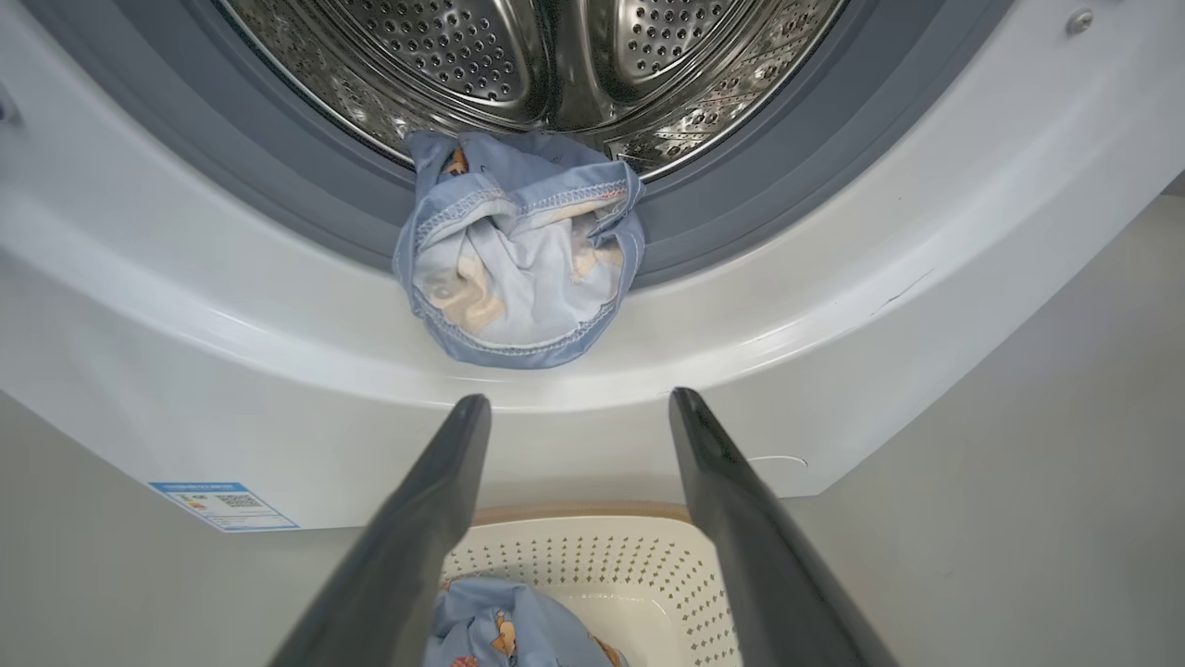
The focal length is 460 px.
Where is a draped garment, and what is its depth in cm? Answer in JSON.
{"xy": [518, 269], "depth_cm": 18.7}
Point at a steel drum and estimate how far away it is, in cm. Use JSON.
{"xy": [518, 56], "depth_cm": 43.1}
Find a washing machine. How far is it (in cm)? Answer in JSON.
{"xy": [185, 371], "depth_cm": 20.3}
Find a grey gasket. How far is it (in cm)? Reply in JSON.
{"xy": [306, 195], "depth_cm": 16.8}
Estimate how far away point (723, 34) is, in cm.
42.9
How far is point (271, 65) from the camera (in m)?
0.192
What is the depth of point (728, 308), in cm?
23.9
